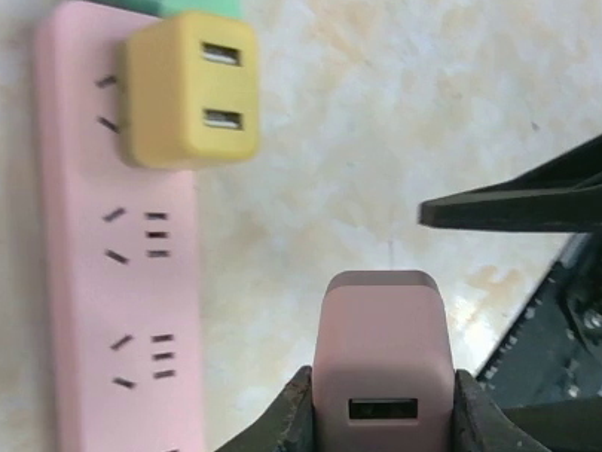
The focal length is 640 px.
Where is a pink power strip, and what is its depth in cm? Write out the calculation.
Pixel: (119, 208)
Edge pixels: (49, 258), (196, 248)
Span in pixels = √((196 − 49)² + (258 − 248)²) = 147 px
True span ≈ 4.7 cm
Distance = focal length × true span / span in pixels = 640 × 4.7 / 147 = 20.5 cm
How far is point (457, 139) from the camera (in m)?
0.361
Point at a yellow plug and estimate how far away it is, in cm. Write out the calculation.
Pixel: (189, 57)
Edge pixels: (188, 12), (188, 168)
Span in pixels = 168 − 12 = 156 px
True span ≈ 4.2 cm
Distance = focal length × true span / span in pixels = 640 × 4.2 / 156 = 17.2 cm
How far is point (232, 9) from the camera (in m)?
0.233
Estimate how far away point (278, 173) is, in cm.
28.2
